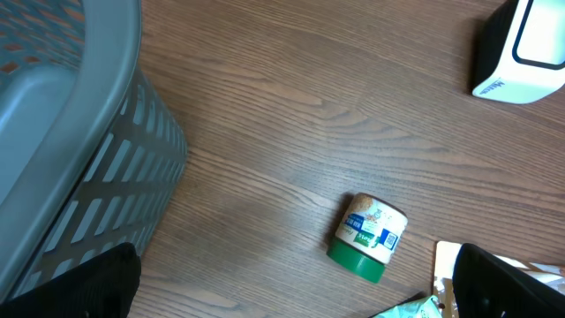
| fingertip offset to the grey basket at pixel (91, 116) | left by 6.5 cm, up by 4.3 cm and forward by 2.2 cm |
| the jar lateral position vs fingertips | right by 9.8 cm |
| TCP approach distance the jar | 17.7 cm |
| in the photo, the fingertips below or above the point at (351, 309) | above |
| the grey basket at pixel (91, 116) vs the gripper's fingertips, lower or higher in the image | higher |
